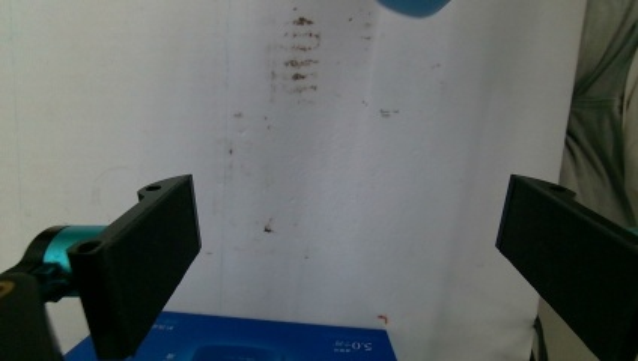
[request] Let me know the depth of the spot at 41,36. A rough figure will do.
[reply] Roughly 27 centimetres from the viewpoint.
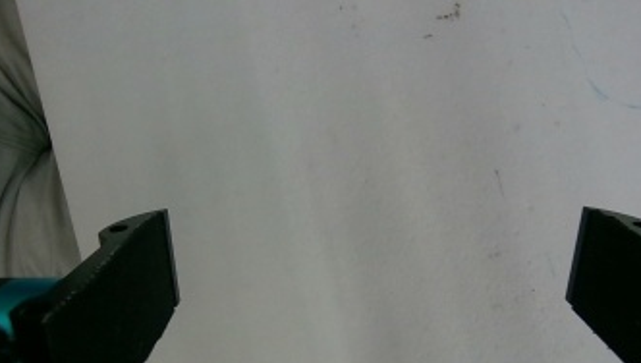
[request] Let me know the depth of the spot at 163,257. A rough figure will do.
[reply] Roughly 10 centimetres from the viewpoint.
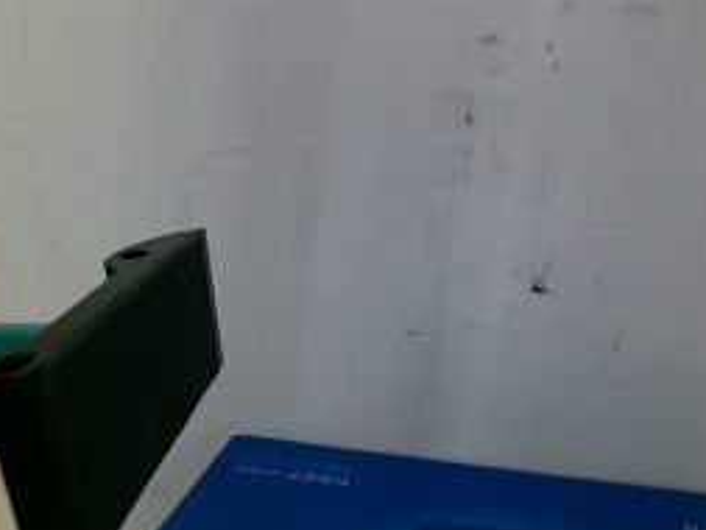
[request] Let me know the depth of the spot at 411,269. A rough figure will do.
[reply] Roughly 26 centimetres from the viewpoint.
